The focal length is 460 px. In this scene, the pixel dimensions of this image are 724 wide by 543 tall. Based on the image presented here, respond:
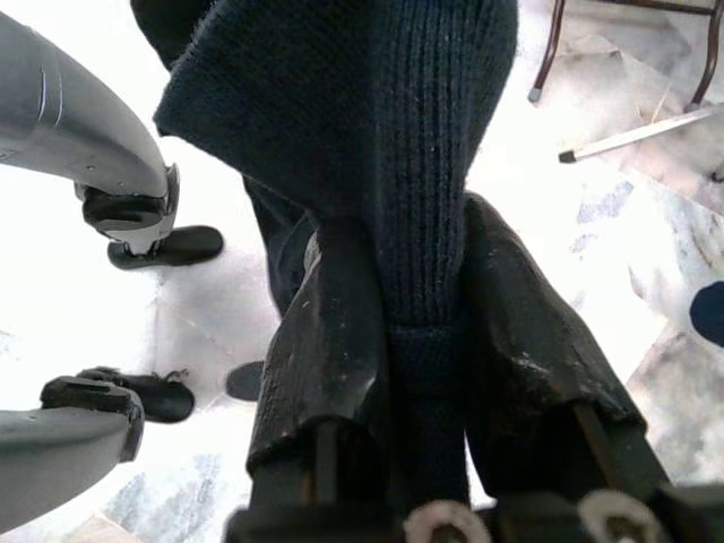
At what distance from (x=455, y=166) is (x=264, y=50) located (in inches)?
1.32

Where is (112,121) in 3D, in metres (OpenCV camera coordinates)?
(-0.188, -0.110, 0.344)

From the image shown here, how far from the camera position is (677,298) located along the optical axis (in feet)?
3.286

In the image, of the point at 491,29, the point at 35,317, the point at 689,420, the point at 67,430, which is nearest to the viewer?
the point at 491,29

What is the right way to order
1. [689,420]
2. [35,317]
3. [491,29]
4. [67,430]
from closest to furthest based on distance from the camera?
[491,29], [67,430], [35,317], [689,420]

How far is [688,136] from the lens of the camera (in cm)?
109.4

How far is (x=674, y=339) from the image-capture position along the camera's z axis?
98.1 centimetres

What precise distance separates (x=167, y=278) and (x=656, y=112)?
3.776ft

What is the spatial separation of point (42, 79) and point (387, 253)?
0.314 metres

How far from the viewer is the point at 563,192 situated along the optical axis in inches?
39.25

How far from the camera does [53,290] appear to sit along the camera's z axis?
2.490ft

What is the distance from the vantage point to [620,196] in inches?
40.27

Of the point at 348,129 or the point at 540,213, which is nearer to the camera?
the point at 348,129

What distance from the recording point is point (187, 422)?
2.484 feet

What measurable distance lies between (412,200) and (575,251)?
1019mm

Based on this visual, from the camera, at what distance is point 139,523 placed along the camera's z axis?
72.5 centimetres

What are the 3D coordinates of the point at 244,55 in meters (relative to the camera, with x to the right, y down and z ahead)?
(-0.017, -0.031, 0.068)

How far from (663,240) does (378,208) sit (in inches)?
46.17

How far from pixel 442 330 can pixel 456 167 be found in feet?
0.074

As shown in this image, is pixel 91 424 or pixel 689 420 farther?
pixel 689 420

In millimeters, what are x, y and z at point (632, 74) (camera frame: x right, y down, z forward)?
(656, -466, 1098)

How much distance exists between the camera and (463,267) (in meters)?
0.068
